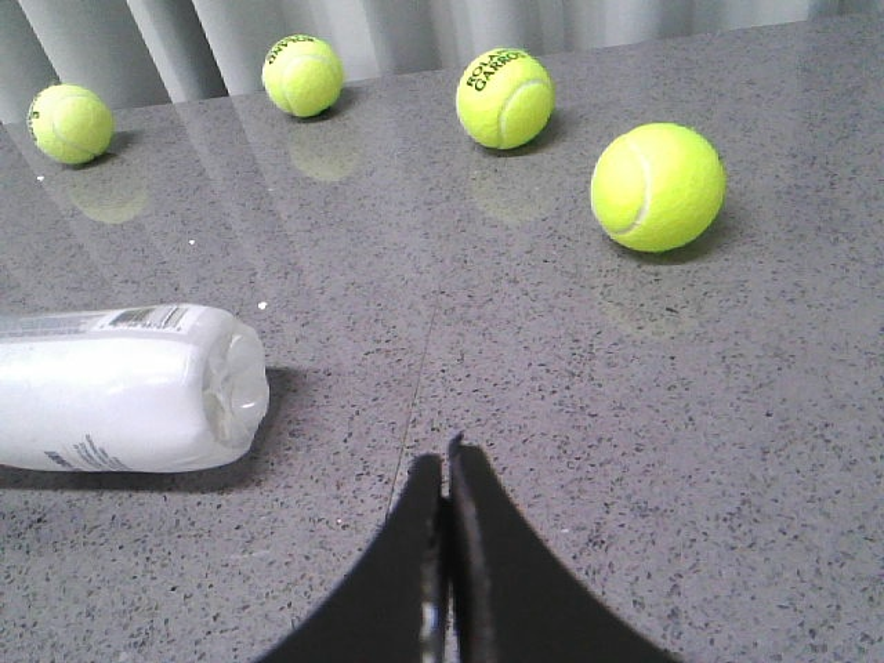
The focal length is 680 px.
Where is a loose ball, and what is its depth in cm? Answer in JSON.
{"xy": [655, 185], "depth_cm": 33.4}
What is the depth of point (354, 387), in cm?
33.7
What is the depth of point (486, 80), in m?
0.453
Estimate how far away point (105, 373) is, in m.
0.269
